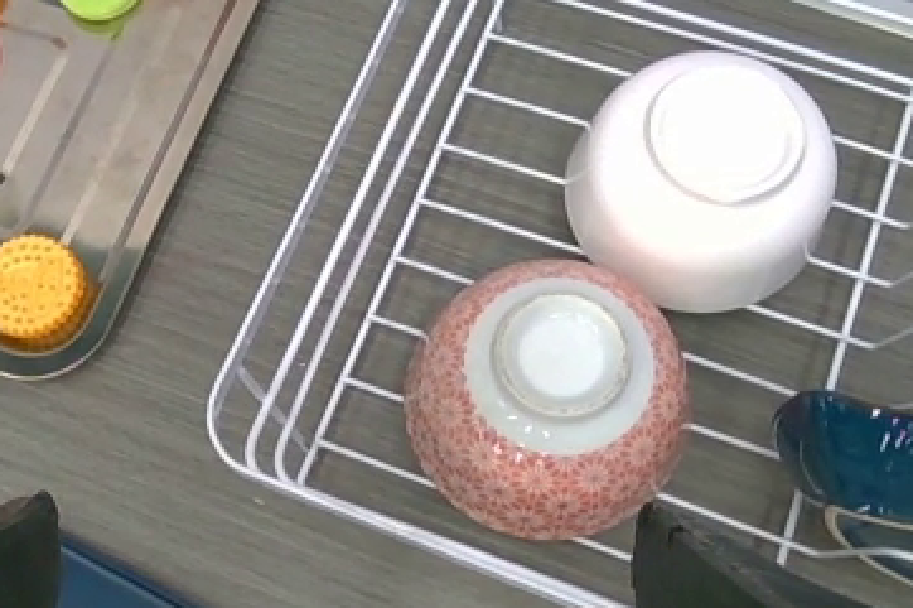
Considering only the image's vertical axis, the way the pink patterned bowl at (548,407) lies from the white bowl at (699,187) is down.
Horizontal move in the image needed to bring the pink patterned bowl at (548,407) to the white bowl at (699,187): right.
